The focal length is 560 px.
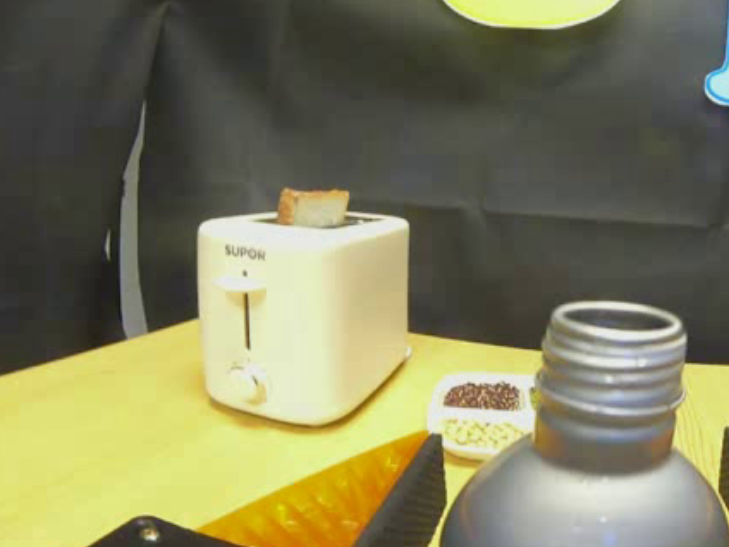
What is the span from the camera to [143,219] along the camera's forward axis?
34.27 inches

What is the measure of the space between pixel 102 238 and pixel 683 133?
859mm

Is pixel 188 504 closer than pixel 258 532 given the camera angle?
No

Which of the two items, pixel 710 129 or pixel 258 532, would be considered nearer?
pixel 258 532

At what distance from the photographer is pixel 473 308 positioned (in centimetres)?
68.2

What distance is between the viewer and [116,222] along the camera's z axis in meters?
0.89

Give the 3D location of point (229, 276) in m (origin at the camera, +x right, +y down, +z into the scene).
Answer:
(-0.099, 0.004, 0.403)

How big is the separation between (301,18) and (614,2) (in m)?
0.42

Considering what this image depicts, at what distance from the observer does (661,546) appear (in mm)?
90

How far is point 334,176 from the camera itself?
0.73 meters

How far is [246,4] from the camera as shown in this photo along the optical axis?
2.460 ft

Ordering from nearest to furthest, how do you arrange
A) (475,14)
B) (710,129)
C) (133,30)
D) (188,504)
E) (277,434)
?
1. (188,504)
2. (277,434)
3. (710,129)
4. (475,14)
5. (133,30)

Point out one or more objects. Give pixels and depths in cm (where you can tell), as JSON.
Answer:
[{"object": "black cloth wall", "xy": [294, 76], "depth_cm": 73.3}, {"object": "wooden table", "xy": [36, 453]}]

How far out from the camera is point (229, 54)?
769 millimetres

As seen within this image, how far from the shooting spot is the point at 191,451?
37.3cm

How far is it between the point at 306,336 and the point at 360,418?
9.5 cm

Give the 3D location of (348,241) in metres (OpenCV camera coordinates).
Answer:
(-0.012, -0.026, 0.415)

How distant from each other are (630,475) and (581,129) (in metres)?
0.58
